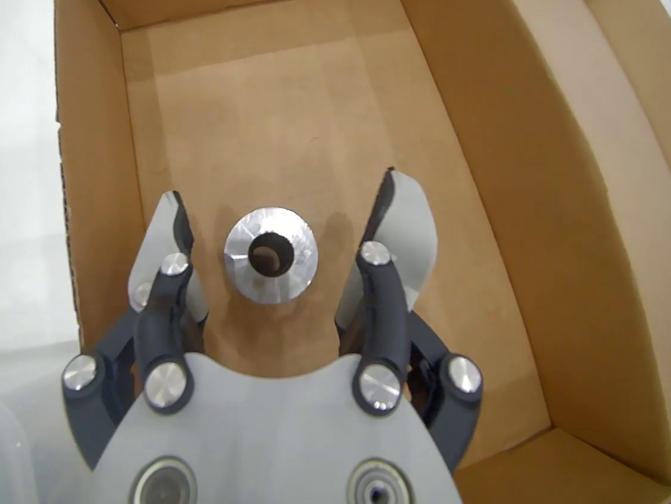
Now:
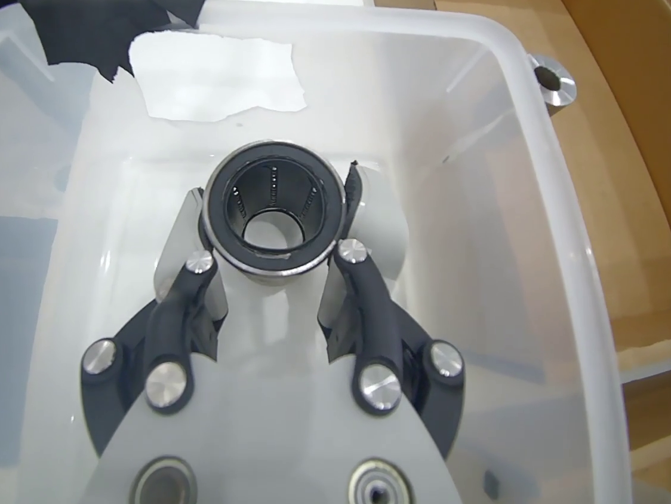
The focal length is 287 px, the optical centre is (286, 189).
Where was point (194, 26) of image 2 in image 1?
out of view
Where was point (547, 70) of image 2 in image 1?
[270, 243]
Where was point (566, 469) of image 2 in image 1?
out of view
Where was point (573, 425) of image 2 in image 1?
out of view
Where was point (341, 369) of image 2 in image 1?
on the gripper
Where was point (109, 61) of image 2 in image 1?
out of view
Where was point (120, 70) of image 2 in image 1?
out of view
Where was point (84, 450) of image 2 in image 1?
out of view
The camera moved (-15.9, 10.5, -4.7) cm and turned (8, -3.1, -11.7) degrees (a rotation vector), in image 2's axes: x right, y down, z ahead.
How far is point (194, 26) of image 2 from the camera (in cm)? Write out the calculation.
Same point in image 1: out of view, so can't triangulate
Depth by eye ≈ 9.8 cm
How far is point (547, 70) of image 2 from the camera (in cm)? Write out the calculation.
Same point in image 1: (270, 243)
Lens distortion: too large to triangulate
Depth by eye ≈ 15.5 cm
